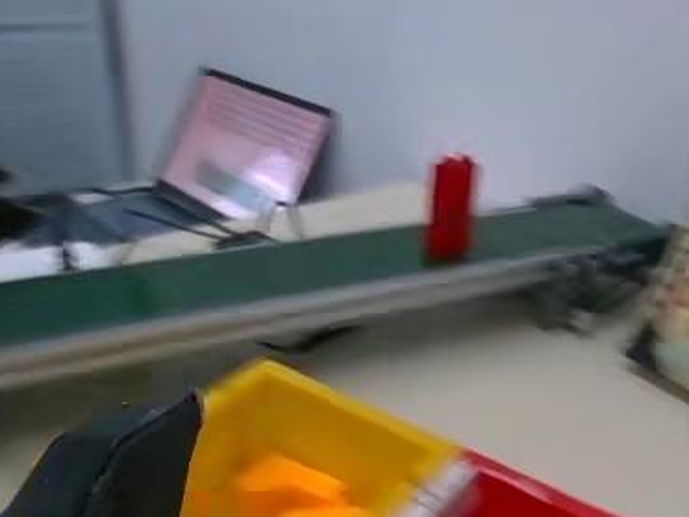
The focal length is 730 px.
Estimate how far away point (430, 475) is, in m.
0.310
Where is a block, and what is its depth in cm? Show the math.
Location: (275, 486)
Edges: (238, 505), (324, 472)
Span in pixels = √((324 - 238)² + (505 - 472)²) = 92 px
Actual span ≈ 4.6 cm
Distance = focal length · actual span / span in pixels = 730 · 4.6 / 92 = 36.5 cm
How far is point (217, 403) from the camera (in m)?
0.349
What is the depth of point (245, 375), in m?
0.369
